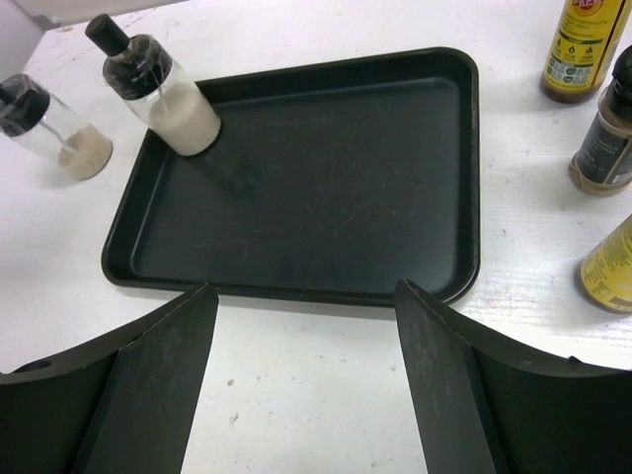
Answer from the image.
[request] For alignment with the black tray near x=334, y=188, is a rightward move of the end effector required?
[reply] Yes.
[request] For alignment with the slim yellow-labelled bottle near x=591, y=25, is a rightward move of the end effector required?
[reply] Yes.
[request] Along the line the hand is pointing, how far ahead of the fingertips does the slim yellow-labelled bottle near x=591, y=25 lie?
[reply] 7.4 inches.
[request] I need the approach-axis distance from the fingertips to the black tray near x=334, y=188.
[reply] 7.1 inches.
